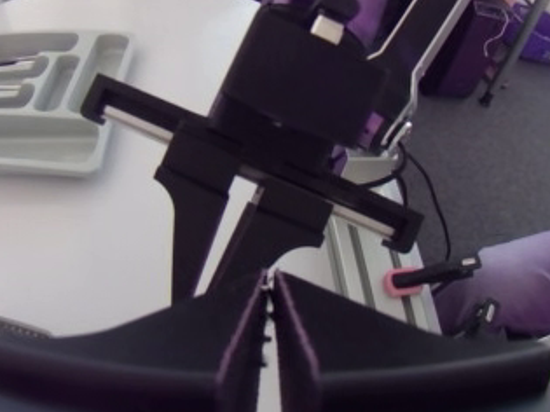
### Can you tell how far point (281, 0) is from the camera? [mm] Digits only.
149

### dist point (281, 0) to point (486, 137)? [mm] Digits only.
1832

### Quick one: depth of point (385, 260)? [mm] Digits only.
404

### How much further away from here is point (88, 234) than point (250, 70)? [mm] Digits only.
310

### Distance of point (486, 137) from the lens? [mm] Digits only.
1668

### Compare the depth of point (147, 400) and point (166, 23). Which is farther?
point (166, 23)

